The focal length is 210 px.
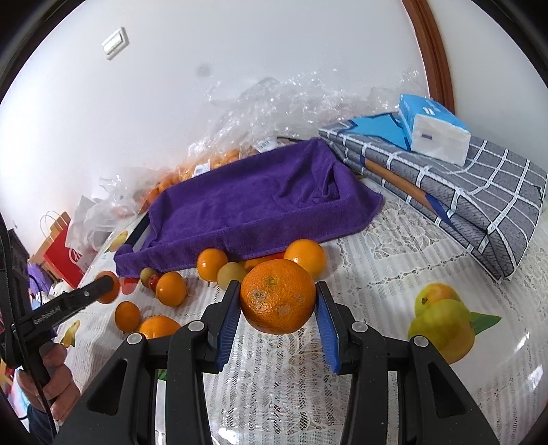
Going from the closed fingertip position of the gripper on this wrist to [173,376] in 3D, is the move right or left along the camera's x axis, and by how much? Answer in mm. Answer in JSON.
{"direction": "left", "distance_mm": 33}

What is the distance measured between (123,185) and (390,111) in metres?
0.587

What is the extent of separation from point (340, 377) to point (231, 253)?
14.9 cm

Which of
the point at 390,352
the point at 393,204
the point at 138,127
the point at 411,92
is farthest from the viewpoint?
the point at 138,127

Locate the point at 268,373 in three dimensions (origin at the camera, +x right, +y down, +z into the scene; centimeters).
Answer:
(-0.7, 9.3, 11.8)

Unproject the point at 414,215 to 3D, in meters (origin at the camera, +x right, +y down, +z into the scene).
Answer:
(0.136, -0.017, 0.179)

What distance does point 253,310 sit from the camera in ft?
0.315

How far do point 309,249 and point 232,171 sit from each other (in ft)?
0.856

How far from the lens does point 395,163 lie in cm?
18.4

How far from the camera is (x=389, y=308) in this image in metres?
0.127

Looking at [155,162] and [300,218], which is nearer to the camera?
[300,218]

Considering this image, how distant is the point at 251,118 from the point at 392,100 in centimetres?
33.7

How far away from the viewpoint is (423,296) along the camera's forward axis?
0.122 meters

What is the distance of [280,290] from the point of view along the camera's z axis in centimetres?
9.7

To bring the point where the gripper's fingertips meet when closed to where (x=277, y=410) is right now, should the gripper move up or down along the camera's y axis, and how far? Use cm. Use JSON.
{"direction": "down", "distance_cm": 7.2}

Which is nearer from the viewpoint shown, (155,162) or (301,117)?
(301,117)

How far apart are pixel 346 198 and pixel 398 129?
0.750ft

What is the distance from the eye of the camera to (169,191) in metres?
0.387

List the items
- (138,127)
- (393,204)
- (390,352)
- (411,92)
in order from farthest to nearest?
(138,127) > (411,92) > (393,204) > (390,352)

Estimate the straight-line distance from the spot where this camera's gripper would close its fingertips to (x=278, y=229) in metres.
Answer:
0.072

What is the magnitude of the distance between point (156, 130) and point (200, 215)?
1.191ft

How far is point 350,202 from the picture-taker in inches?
6.87

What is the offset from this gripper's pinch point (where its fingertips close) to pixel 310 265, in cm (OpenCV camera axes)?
(2.3, -1.2, 2.7)

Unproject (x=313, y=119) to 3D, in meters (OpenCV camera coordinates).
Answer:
(0.074, -0.239, 0.396)

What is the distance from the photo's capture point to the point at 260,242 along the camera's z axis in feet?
0.647

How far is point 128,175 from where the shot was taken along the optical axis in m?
0.372

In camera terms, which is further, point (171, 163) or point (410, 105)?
point (171, 163)
